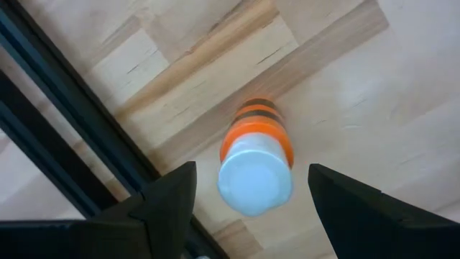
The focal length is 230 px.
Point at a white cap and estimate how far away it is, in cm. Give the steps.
Pixel: (254, 184)
Endpoints: (219, 189), (285, 158)
Apparent size = sqrt((285 - 219)**2 + (189 - 158)**2) = 73 px
Real size ~ 2.6 cm
Depth = focal length * real size / apparent size = 230 * 2.6 / 73 = 8.2 cm
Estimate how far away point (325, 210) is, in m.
0.09
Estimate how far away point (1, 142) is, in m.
0.21
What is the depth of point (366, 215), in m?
0.07
